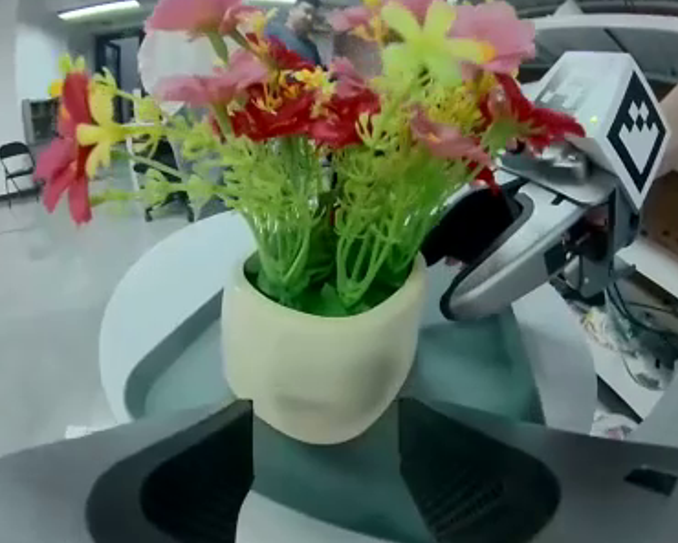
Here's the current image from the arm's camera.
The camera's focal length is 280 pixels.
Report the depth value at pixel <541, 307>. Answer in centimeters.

24.8 centimeters

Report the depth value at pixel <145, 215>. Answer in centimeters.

196.0 centimeters

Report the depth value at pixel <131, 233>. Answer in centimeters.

177.5 centimeters

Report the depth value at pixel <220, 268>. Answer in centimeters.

27.6 centimeters

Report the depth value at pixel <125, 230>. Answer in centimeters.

181.8 centimeters

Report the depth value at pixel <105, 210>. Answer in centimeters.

211.3 centimeters

